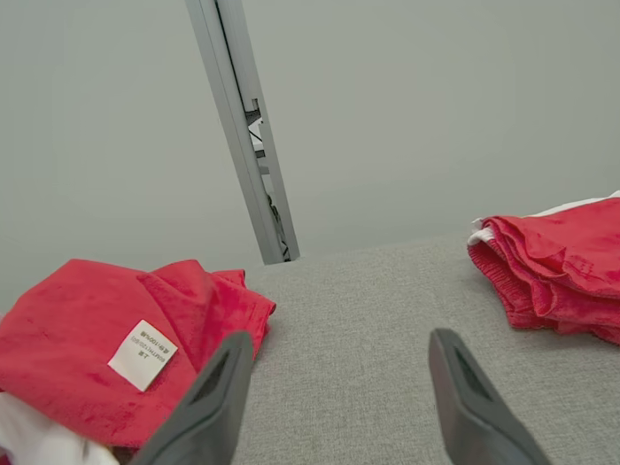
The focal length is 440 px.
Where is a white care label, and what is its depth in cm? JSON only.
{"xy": [144, 352], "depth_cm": 24.0}
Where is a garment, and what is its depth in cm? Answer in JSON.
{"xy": [70, 321], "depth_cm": 25.2}
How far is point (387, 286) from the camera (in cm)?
36.6
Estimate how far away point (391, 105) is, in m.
0.66
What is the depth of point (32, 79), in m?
0.62
